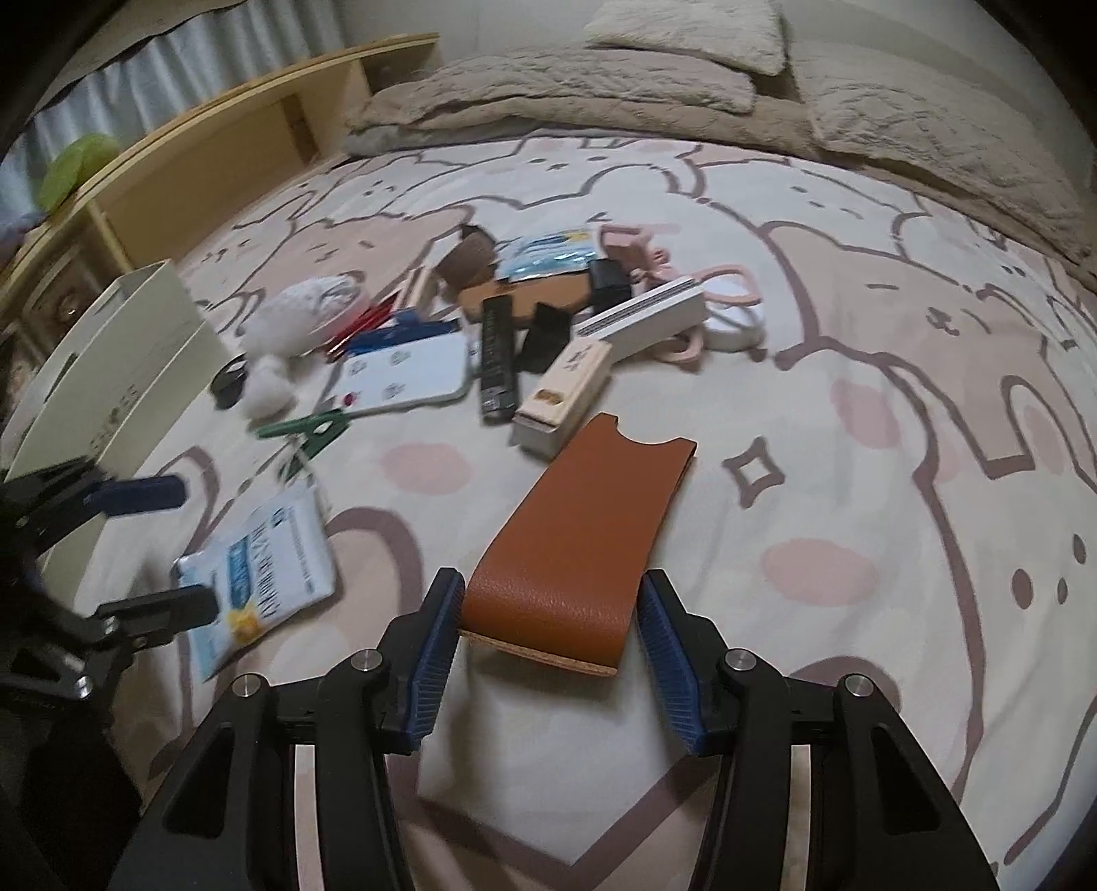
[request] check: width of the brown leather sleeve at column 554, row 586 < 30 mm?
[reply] no
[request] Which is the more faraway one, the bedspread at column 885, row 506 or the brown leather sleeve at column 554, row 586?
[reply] the bedspread
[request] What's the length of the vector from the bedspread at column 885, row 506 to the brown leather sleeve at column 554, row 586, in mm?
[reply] about 145 mm
